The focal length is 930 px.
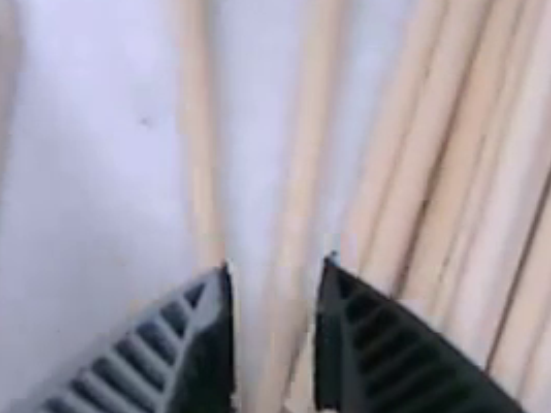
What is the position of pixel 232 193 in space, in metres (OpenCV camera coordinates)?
(-0.008, -0.002, 0.163)

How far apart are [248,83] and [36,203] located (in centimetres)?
4.7

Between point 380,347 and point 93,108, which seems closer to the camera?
point 380,347

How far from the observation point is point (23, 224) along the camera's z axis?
0.175 m

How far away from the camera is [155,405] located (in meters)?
0.104

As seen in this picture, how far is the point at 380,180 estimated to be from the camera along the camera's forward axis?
0.156 metres

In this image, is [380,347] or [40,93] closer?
[380,347]

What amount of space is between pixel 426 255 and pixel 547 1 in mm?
46

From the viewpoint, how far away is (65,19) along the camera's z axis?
160 mm

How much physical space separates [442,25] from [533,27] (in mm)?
14

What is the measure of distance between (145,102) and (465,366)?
0.255 feet

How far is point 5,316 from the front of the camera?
0.182 m

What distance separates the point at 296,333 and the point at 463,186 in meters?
0.041

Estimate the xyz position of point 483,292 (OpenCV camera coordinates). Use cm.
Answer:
(3.4, 1.4, 15.2)

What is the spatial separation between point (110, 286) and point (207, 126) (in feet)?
0.125

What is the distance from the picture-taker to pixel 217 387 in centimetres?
12.7

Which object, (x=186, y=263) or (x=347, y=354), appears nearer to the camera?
(x=347, y=354)

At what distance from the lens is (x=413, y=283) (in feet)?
0.523

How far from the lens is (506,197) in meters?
0.148

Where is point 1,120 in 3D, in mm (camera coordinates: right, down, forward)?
(-50, -16, 169)

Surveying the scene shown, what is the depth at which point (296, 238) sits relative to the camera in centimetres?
16.2
